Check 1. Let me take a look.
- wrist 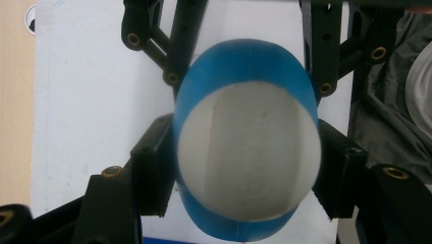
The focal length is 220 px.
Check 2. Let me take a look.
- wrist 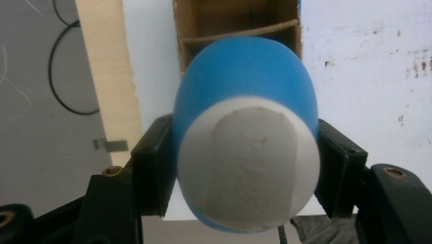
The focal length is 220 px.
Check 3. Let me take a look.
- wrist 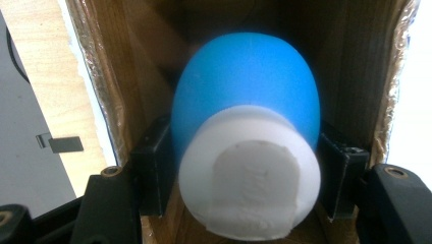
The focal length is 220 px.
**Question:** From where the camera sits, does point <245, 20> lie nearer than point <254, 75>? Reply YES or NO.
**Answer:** NO

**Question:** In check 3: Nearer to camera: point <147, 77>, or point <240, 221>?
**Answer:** Closer: point <240, 221>

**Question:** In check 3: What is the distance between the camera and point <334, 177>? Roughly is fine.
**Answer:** 0.08 metres, roughly.

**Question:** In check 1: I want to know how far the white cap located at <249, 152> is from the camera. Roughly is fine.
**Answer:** 0.08 metres.

